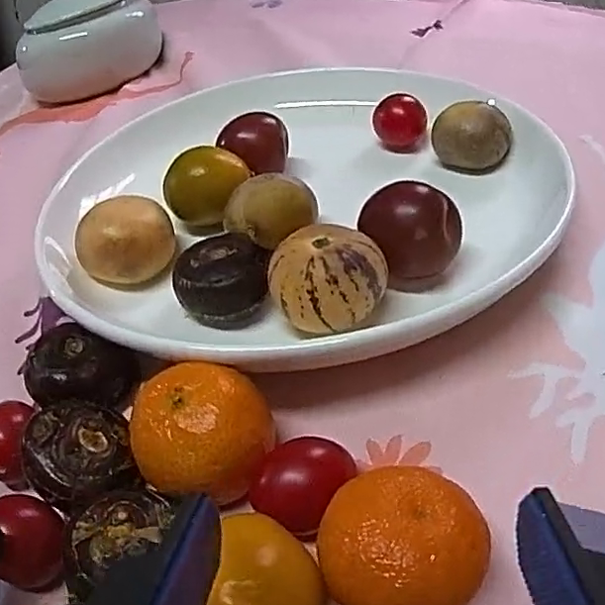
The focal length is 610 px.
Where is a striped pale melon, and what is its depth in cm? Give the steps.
Pixel: (328, 270)
Edge pixels: (269, 279), (387, 279)
Size in the image = 387 − 269 = 118 px
Actual size ≈ 4.1 cm
Distance from the camera = focal length × actual size ÷ size in the image = 610 × 4.1 ÷ 118 = 21.2 cm
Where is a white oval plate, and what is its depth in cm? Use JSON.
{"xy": [515, 208], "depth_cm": 27.9}
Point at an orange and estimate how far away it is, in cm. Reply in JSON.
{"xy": [405, 543], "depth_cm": 14.2}
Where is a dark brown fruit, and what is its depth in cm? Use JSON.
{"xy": [74, 445], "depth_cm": 17.9}
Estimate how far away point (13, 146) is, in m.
0.404
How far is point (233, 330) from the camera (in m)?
0.232
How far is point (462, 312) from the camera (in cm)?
19.6
